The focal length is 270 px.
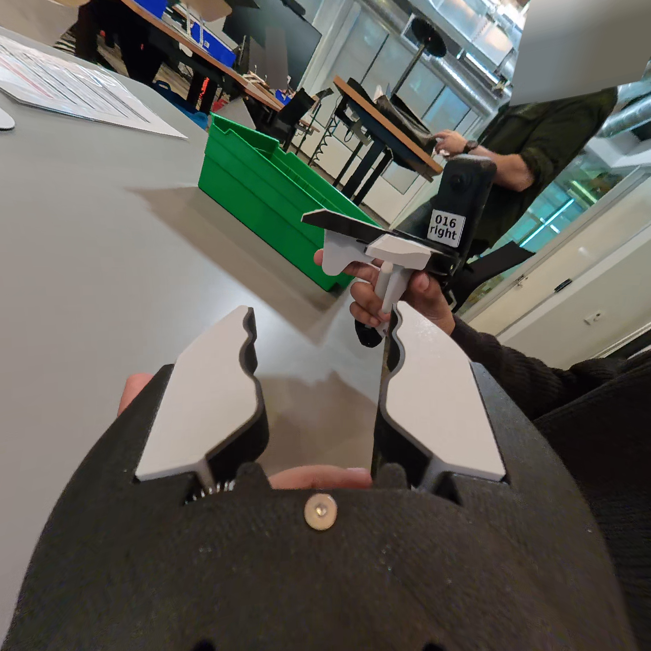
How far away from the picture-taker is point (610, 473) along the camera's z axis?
0.726 ft

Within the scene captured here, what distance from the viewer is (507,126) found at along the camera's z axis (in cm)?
111.4

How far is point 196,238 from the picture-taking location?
13.01 inches

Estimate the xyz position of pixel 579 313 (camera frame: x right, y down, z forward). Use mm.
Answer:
(2317, -113, 2490)

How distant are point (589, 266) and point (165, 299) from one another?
3397 mm

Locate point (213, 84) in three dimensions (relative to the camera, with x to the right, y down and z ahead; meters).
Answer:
(-1.087, -2.334, 2.642)

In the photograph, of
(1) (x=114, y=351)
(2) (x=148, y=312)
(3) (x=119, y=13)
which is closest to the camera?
(1) (x=114, y=351)

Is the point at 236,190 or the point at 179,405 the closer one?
the point at 179,405

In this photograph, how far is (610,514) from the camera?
0.668 ft

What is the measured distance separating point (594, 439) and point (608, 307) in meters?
3.128

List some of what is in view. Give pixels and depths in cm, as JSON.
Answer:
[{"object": "green bin", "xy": [268, 197], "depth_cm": 39.8}, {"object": "grey table", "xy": [88, 268], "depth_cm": 21.5}]

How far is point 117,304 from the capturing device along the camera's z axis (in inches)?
8.18

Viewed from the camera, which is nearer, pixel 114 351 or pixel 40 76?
pixel 114 351

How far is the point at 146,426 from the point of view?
70 millimetres

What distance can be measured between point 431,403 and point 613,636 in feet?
0.146

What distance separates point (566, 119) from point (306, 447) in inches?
56.87

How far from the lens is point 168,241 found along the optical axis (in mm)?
295

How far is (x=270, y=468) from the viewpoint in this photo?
19.0 cm
